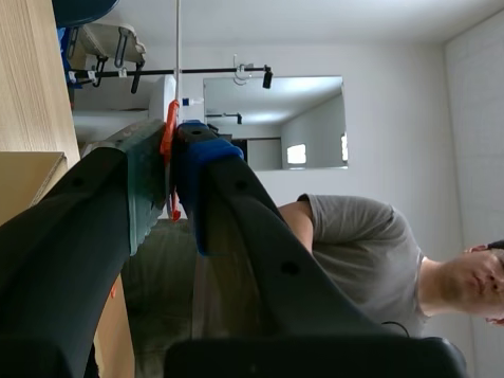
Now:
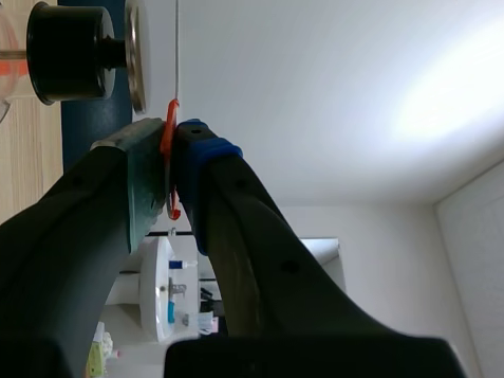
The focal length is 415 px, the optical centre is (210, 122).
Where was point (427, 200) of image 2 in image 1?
[437, 39]
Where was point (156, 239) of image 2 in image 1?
[162, 78]
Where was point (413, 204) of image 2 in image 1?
[422, 43]
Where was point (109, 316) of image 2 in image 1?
hidden
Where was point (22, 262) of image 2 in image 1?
on the gripper
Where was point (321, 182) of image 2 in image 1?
[330, 20]
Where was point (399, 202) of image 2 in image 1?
[408, 41]
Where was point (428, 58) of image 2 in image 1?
out of view
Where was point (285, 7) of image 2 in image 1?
out of view
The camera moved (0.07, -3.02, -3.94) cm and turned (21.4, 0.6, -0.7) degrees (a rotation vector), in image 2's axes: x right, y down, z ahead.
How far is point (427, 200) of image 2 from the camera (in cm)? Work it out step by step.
Same point in image 1: (437, 39)
Lens distortion: small
With the camera's turn undone = (437, 39) rotated by (-21.4, -0.6, 0.7) degrees = (431, 199)
Parallax in x = 431 - 427 = 4 px, too small to triangulate
Depth by eye ~ 245.7 cm
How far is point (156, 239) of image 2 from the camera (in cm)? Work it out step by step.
Same point in image 1: (162, 78)
Lens distortion: small
With the camera's turn undone = (162, 78) rotated by (-21.4, -0.6, 0.7) degrees = (156, 235)
Parallax in y = 235 - 239 = -4 px, too small to triangulate
Depth by eye ~ 216.6 cm
